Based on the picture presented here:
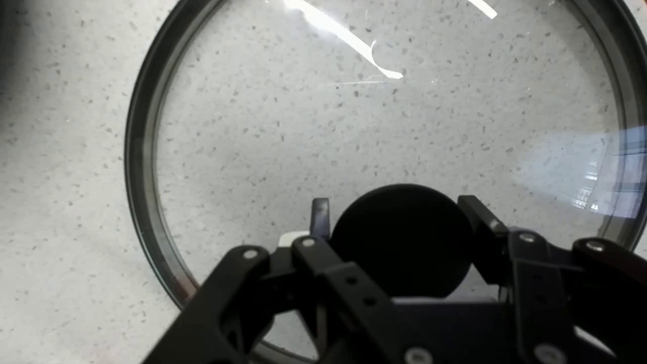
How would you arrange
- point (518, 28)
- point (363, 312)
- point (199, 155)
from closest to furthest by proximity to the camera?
1. point (363, 312)
2. point (518, 28)
3. point (199, 155)

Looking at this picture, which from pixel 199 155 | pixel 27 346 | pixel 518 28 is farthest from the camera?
pixel 27 346

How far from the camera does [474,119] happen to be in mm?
196

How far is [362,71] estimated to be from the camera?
190 mm

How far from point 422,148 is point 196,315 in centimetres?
14.9

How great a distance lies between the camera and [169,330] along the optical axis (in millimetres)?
84

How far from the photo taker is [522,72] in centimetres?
18.8

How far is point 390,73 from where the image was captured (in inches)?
7.47

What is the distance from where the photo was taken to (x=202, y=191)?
214mm

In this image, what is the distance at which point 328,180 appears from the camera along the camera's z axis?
21.0 centimetres

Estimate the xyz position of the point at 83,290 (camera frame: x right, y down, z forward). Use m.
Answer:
(-0.158, 0.073, 0.240)

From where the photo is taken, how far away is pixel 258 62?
0.190 metres

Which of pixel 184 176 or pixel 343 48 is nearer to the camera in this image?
pixel 343 48

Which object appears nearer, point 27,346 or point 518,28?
point 518,28

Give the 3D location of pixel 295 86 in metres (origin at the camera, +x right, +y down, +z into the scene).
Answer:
(-0.016, -0.048, 0.193)

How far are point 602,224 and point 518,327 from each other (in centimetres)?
18.4

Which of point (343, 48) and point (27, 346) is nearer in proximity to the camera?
point (343, 48)

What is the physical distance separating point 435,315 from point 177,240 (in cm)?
18.0

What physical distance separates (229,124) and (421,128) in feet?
0.340

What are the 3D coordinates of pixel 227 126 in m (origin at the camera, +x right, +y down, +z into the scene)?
(-0.054, -0.028, 0.201)

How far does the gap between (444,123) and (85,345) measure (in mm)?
277

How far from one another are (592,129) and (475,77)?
0.070 metres

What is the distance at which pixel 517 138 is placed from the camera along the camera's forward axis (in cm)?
19.9
